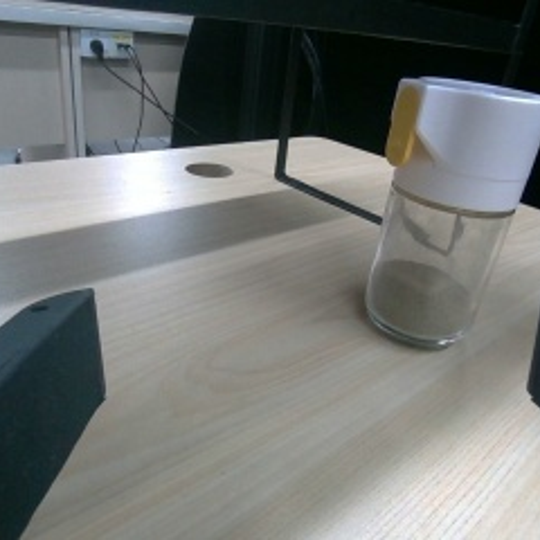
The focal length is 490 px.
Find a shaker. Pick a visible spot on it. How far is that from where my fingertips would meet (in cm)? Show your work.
Where the fingertips would meet: pixel (317, 302), depth ≈ 11.4 cm
Shaker: pixel (466, 129), depth ≈ 19.1 cm
Ahead = object depth - fingertip depth = 19.1 - 11.4 = 7.7 cm
Right of the fingertips ≈ 6.5 cm
Down from the fingertips ≈ -6.3 cm
Total distance = sqrt(ahead^2 + right^2 + down^2) = sqrt(7.7^2 + 6.5^2 + (-6.3)^2) = 11.9 cm
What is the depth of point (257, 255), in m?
0.330
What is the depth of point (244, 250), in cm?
33.4
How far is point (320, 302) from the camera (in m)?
0.285
